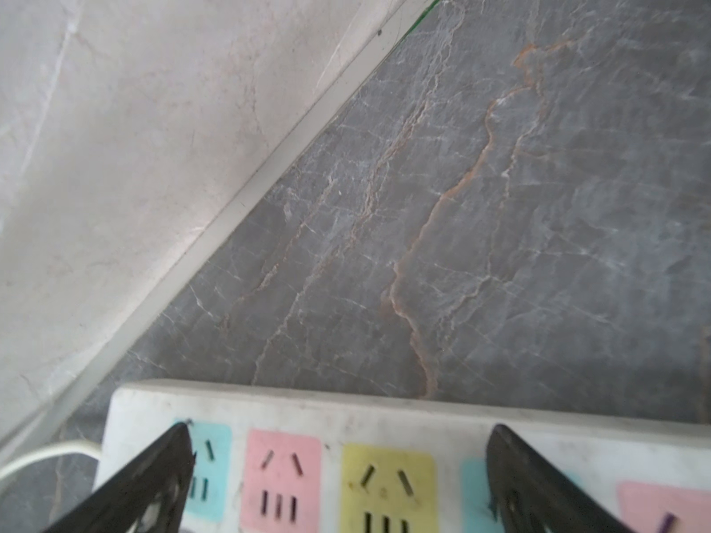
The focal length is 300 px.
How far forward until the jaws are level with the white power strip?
0.4 inches.
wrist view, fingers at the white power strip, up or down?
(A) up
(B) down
B
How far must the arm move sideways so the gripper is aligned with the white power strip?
Left 0.5 inches.
